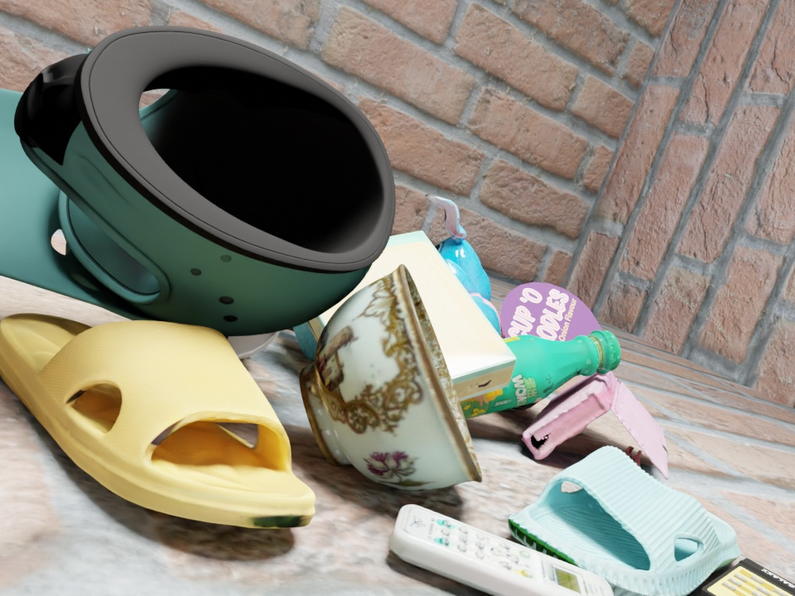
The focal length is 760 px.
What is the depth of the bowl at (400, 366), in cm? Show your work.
Edge pixels: (358, 290), (430, 490)
Real span ≈ 14.8 cm
Apparent span = √((430 − 358)² + (490 − 290)²) = 213 px
Depth = focal length × real span ÷ apparent span = 760 × 14.8 ÷ 213 = 52.8 cm
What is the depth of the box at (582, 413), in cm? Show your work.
Edge pixels: (522, 433), (667, 453)
Real span ≈ 15.7 cm
Apparent span = √((667 − 522)² + (453 − 433)²) = 146 px
Depth = focal length × real span ÷ apparent span = 760 × 15.7 ÷ 146 = 81.7 cm
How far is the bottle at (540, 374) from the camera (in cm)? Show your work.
Edge pixels: (462, 401), (613, 370)
Real span ≈ 15.2 cm
Apparent span = √((613 − 462)² + (401 − 370)²) = 154 px
Depth = focal length × real span ÷ apparent span = 760 × 15.2 ÷ 154 = 75.0 cm
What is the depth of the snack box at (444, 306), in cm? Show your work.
Edge pixels: (381, 253), (506, 385)
Real span ≈ 16.5 cm
Apparent span = √((506 − 381)² + (385 − 253)²) = 182 px
Depth = focal length × real span ÷ apparent span = 760 × 16.5 ÷ 182 = 68.9 cm
